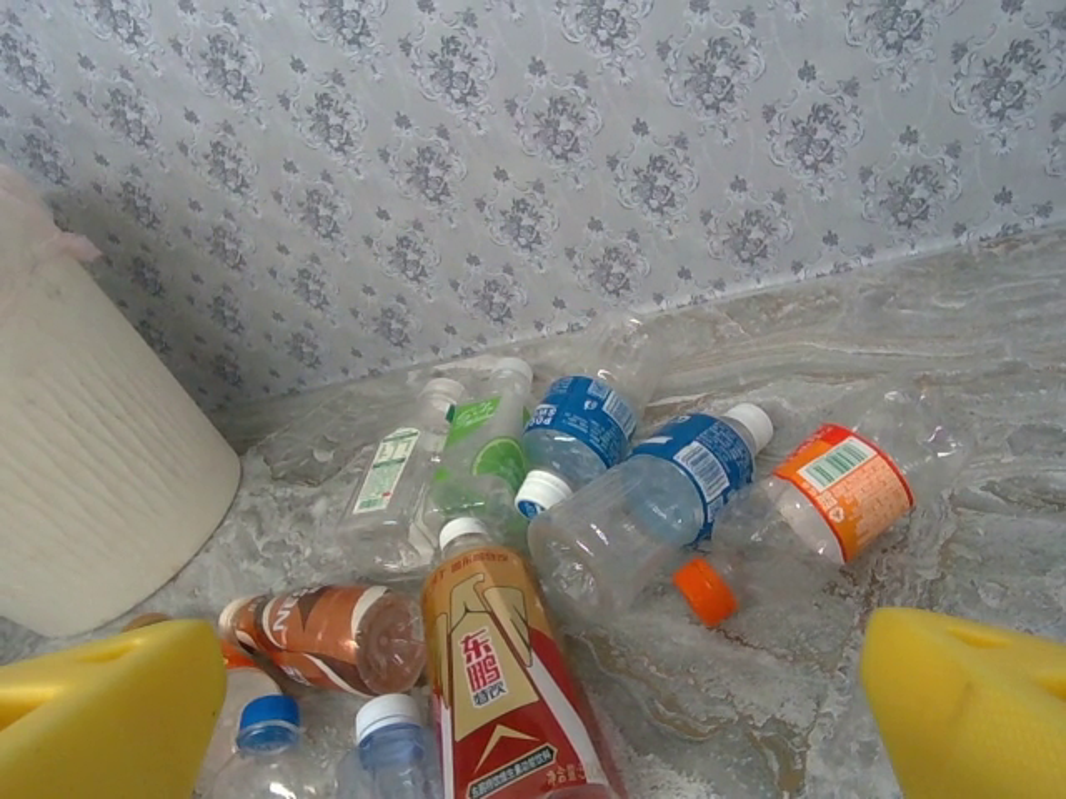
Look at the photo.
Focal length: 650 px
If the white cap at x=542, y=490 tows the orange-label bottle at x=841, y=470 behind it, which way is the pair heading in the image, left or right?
Left.
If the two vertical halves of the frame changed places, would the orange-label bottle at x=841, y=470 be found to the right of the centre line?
No.
